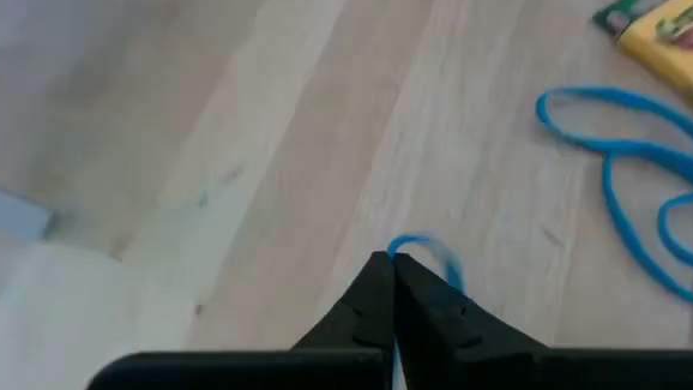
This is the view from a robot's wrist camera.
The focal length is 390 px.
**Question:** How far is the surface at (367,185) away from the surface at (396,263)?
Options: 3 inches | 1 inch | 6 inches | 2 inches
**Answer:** 3 inches

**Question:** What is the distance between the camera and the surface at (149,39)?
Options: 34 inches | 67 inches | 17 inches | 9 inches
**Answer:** 9 inches

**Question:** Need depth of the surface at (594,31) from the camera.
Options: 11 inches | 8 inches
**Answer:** 8 inches

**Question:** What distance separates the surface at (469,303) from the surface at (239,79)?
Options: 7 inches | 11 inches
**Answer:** 7 inches

